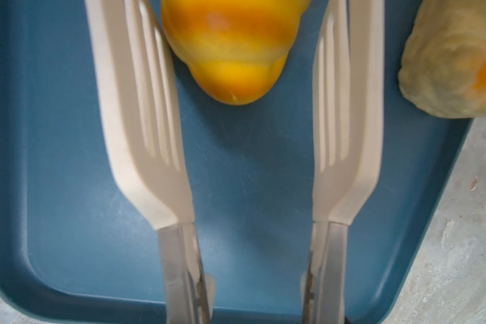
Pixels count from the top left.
Prompt: Is the dark-blue tray near <71, 212> to the gripper's left or to its right?
Response: left

Prompt: what's the in-plane offset to the glossy yellow striped roll near <230, 47> from the tool tip's line
I need it in cm. Digits only. Use signs: + is right and down.
Response: [-0.8, -9.8]

Prompt: How far does the hand need to go straight ahead to be even with the dark-blue tray near <71, 212>? I need it in cm. Digits only.
Response: 3.8

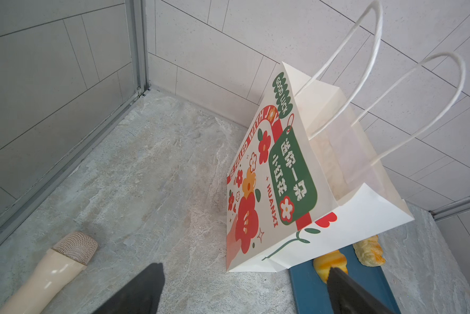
Prompt: Is the white paper bag near <303, 180> to the gripper's left or to its right?
Response: right

Prompt: How far does the hand need to go straight ahead to be even with the white paper bag near <303, 180>? I need it in cm. Digits only.
Response: 7.6

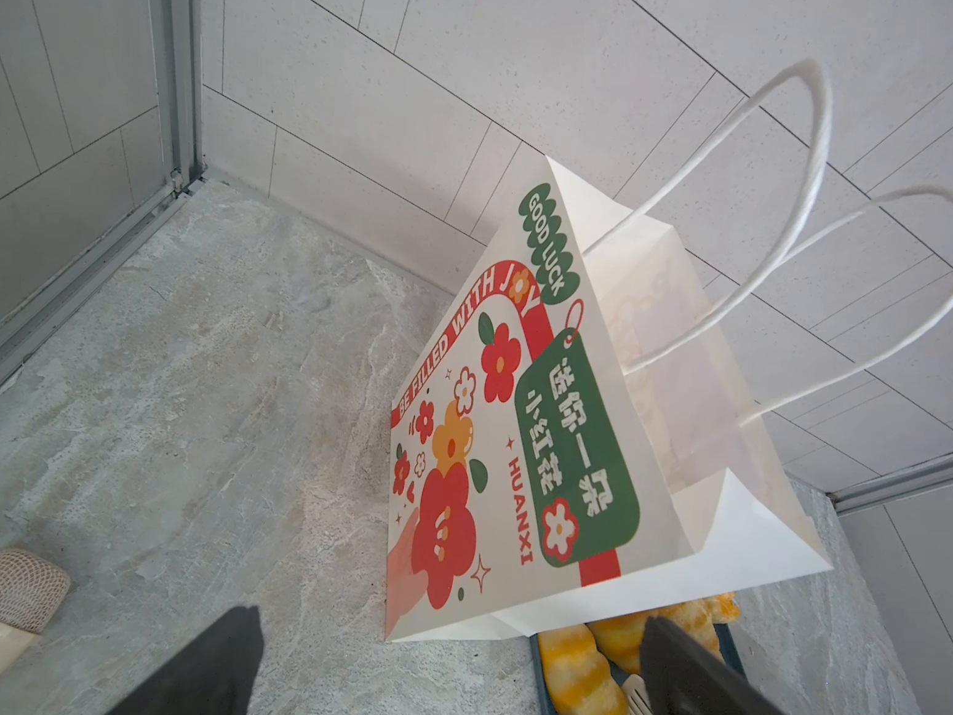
Prompt: Is the paper bag near <520, 446> to the gripper's left or to its right?
Response: right

Prompt: How far does the hand need to go straight ahead to be even with the paper bag near <520, 446>? I need it in cm. Digits only.
Response: 11.5

